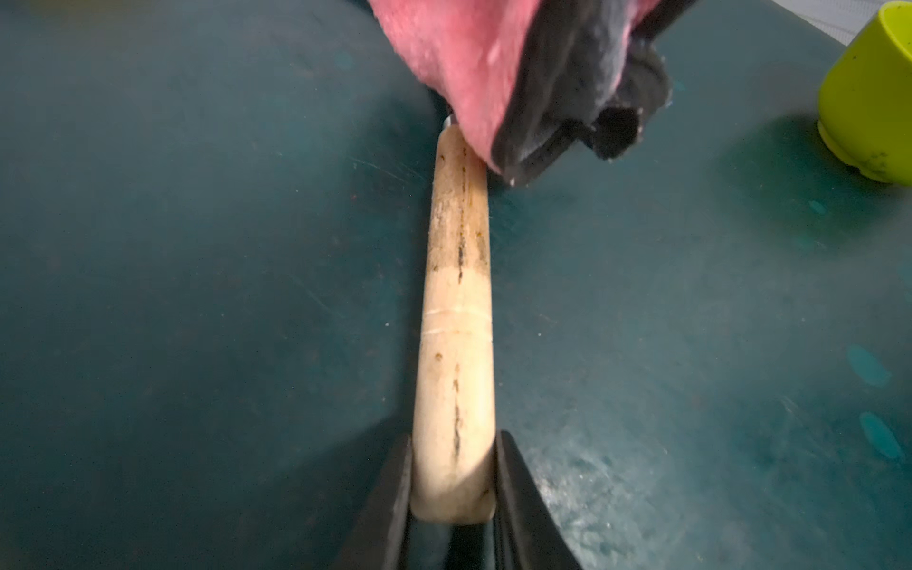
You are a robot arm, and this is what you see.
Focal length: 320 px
Q: What is the fingertip distance to the held sickle located at (457, 346)?
A: 3.4cm
